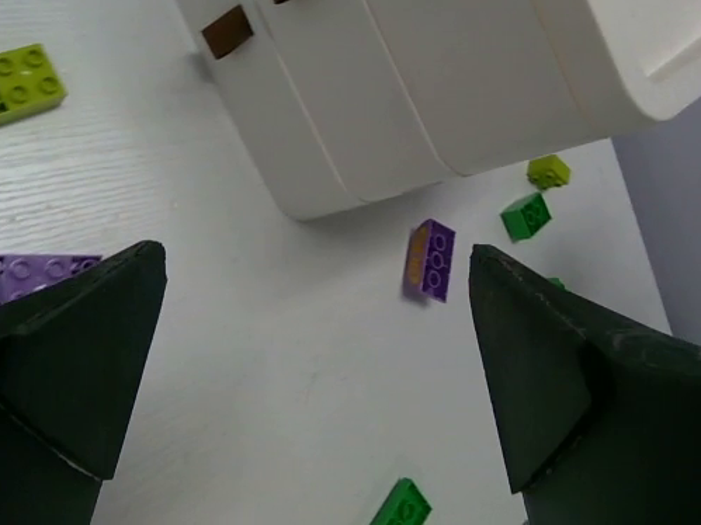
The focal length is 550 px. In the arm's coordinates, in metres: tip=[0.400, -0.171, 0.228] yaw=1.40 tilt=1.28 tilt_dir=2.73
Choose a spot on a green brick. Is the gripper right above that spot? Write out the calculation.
Green brick: at (9, 86)
Going straight down, the gripper lands at: (94, 313)
Gap right in the image ≈ -0.065 m
Gap up in the image ≈ 0.113 m
Image right, in the arm's axes = (cos(yaw), sin(yaw)) = (cos(1.40), sin(1.40)) = (0.170, 0.985)
Image up, in the arm's axes = (-sin(yaw), cos(yaw)) = (-0.985, 0.170)
Move = gap right * image right + gap up * image up = -0.065 * (0.170, 0.985) + 0.113 * (-0.985, 0.170) = (-0.122, -0.045) m
New position = tip + move = (0.400, -0.171) + (-0.122, -0.045) = (0.278, -0.216) m
Distance to move = sqrt((-0.122)^2 + (-0.045)^2) = 0.130 m
Lined up (within 0.02 m)? 0.130 >= 0.02, so no
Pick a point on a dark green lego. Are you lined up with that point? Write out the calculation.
Dark green lego: at (527, 215)
Going straight down, the gripper lands at: (94, 313)
Gap right in the image ≈ 0.384 m
Gap up in the image ≈ 0.118 m
Image right, in the arm's axes = (cos(yaw), sin(yaw)) = (cos(1.40), sin(1.40)) = (0.170, 0.985)
Image up, in the arm's axes = (-sin(yaw), cos(yaw)) = (-0.985, 0.170)
Move = gap right * image right + gap up * image up = 0.384 * (0.170, 0.985) + 0.118 * (-0.985, 0.170) = (-0.051, 0.398) m
New position = tip + move = (0.400, -0.171) + (-0.051, 0.398) = (0.349, 0.227) m
Distance to move = sqrt((-0.051)^2 + 0.398^2) = 0.401 m
Lined up (within 0.02 m)? 0.401 >= 0.02, so no
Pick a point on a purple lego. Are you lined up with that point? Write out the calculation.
Purple lego: at (430, 254)
Going straight down, the gripper lands at: (94, 313)
Gap right in the image ≈ 0.249 m
Gap up in the image ≈ 0.062 m
Image right, in the arm's axes = (cos(yaw), sin(yaw)) = (cos(1.40), sin(1.40)) = (0.170, 0.985)
Image up, in the arm's axes = (-sin(yaw), cos(yaw)) = (-0.985, 0.170)
Move = gap right * image right + gap up * image up = 0.249 * (0.170, 0.985) + 0.062 * (-0.985, 0.170) = (-0.019, 0.256) m
New position = tip + move = (0.400, -0.171) + (-0.019, 0.256) = (0.381, 0.085) m
Distance to move = sqrt((-0.019)^2 + 0.256^2) = 0.257 m
Lined up (within 0.02 m)? 0.257 >= 0.02, so no
